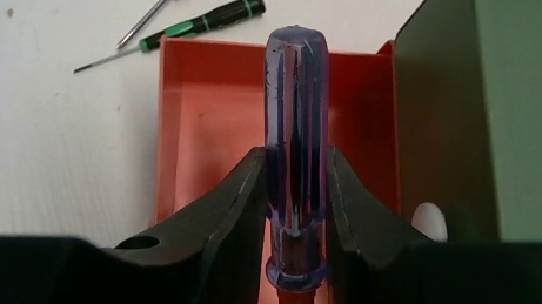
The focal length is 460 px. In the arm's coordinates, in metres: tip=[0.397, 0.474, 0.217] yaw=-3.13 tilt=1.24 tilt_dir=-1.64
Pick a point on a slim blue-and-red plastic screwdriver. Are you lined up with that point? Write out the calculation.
Slim blue-and-red plastic screwdriver: at (296, 102)
Going straight down, the gripper lands at: (297, 160)
Error right in the image ≈ -0.006 m
Error up in the image ≈ 0.010 m
Image right, in the arm's axes = (cos(yaw), sin(yaw)) = (cos(-3.13), sin(-3.13)) = (-1.000, -0.012)
Image up, in the arm's axes = (-sin(yaw), cos(yaw)) = (0.012, -1.000)
Move = error right · image right + error up · image up = -0.006 · (-1.000, -0.012) + 0.010 · (0.012, -1.000) = (0.006, -0.010) m
Target = tip + move = (0.397, 0.474) + (0.006, -0.010) = (0.403, 0.464) m
Distance to move = √(0.006² + (-0.010)²) = 0.012 m
Lined up (within 0.02 m)? 0.012 < 0.02, so yes
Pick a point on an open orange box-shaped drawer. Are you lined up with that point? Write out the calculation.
Open orange box-shaped drawer: at (205, 137)
Going straight down, the gripper lands at: (297, 160)
Error right in the image ≈ -0.031 m
Error up in the image ≈ 0.039 m
Image right, in the arm's axes = (cos(yaw), sin(yaw)) = (cos(-3.13), sin(-3.13)) = (-1.000, -0.012)
Image up, in the arm's axes = (-sin(yaw), cos(yaw)) = (0.012, -1.000)
Move = error right · image right + error up · image up = -0.031 · (-1.000, -0.012) + 0.039 · (0.012, -1.000) = (0.031, -0.039) m
Target = tip + move = (0.397, 0.474) + (0.031, -0.039) = (0.428, 0.435) m
Distance to move = √(0.031² + (-0.039)²) = 0.050 m
Lined up (within 0.02 m)? 0.050 ≥ 0.02, so no
